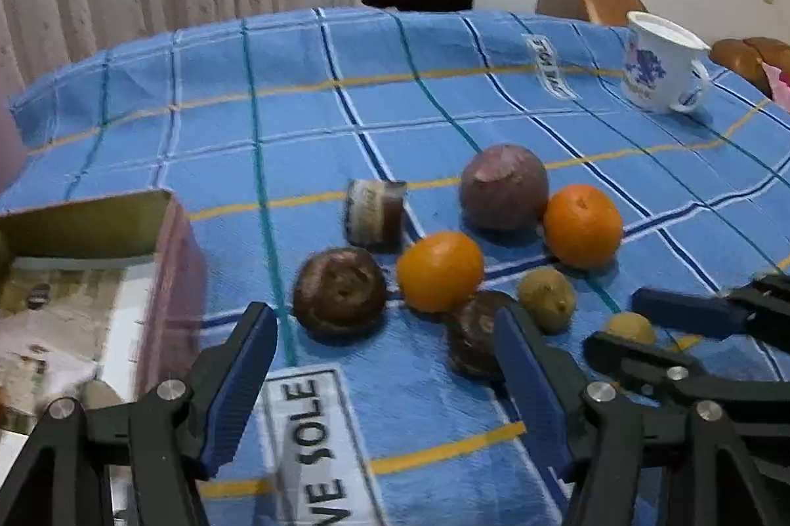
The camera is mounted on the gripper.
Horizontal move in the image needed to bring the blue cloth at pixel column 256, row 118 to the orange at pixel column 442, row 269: right.
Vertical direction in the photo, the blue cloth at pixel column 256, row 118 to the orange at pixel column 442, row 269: down.
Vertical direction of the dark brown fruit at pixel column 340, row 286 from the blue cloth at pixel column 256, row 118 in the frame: down
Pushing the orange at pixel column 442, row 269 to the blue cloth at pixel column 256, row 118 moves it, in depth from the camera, farther
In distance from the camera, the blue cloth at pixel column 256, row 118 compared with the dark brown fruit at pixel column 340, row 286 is farther.
